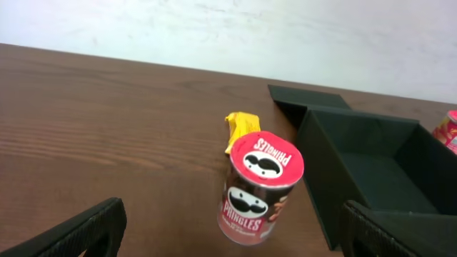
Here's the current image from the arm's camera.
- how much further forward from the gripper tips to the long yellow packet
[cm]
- 27.8 cm
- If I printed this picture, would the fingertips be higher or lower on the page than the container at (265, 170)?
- Lower
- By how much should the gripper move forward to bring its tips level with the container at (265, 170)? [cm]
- 9.8 cm
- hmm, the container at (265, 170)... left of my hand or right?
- Right
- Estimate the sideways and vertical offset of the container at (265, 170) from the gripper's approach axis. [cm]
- 3.2 cm right; 5.1 cm down
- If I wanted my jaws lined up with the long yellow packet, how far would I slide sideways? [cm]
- 2.2 cm right
